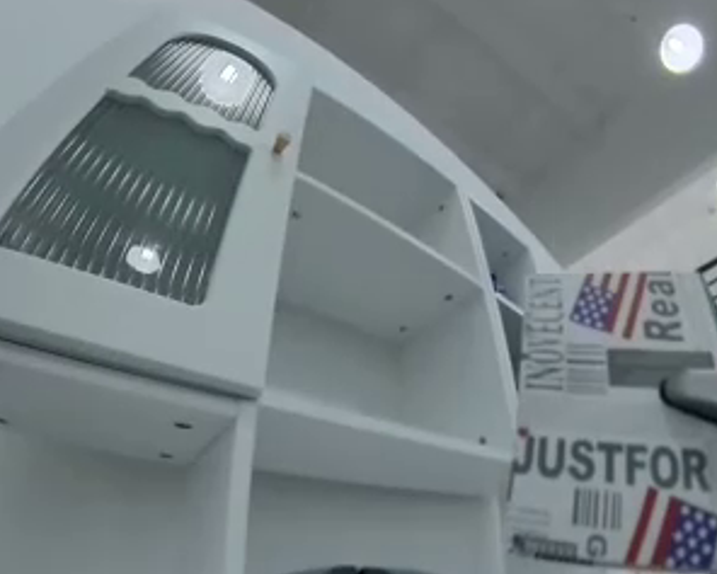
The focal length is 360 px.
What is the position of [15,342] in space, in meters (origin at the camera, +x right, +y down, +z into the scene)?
(-0.222, 0.022, 0.184)

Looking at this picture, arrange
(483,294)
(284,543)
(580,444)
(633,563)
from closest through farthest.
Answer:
1. (633,563)
2. (580,444)
3. (284,543)
4. (483,294)

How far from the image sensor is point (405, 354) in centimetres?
74.9

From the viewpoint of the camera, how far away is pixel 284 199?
1.306ft

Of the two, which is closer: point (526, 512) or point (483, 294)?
point (526, 512)

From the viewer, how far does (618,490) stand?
0.185m

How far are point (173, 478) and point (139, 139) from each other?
1.264 feet

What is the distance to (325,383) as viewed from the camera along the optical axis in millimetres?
609

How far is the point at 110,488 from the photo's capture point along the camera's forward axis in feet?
1.087

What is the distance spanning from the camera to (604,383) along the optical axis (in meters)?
0.242

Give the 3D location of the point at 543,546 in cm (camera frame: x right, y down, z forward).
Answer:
(12.6, 16.2, 18.4)

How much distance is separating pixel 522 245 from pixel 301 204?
67.7 cm

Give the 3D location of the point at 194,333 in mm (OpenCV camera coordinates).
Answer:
(-121, 30, 256)

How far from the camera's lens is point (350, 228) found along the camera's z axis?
0.528m

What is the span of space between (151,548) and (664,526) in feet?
1.634

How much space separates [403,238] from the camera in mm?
546

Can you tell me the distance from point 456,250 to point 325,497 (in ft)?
1.751

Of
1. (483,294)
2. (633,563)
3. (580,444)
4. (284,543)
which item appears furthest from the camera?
(483,294)

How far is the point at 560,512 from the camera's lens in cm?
19.4

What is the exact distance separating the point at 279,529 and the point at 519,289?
31.92 inches

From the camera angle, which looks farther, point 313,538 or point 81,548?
point 313,538

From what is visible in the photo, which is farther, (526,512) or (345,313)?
(345,313)

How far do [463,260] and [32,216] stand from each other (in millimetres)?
663
